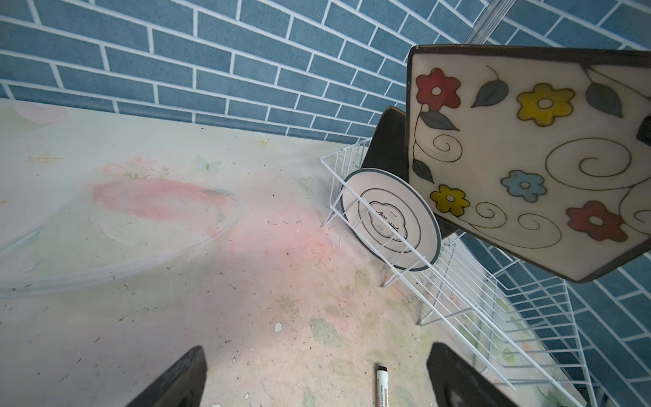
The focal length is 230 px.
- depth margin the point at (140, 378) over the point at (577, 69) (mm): 38
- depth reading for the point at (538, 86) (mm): 201
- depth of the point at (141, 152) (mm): 370
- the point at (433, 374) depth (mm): 85
